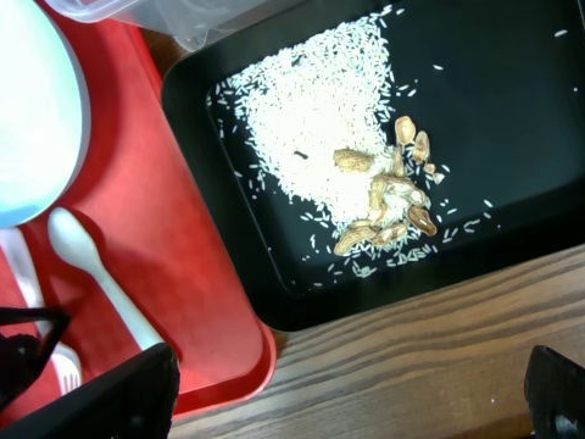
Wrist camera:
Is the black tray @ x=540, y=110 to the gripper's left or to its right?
right
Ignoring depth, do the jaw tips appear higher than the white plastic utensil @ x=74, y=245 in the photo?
No
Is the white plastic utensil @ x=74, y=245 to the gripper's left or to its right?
left
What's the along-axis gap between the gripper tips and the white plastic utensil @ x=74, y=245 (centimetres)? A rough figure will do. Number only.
19
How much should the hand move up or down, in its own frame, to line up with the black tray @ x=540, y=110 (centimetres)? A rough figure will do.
up by 3
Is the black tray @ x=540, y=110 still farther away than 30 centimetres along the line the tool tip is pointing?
No
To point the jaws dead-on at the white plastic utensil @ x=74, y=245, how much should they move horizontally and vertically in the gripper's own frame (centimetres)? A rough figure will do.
left by 21, down by 7
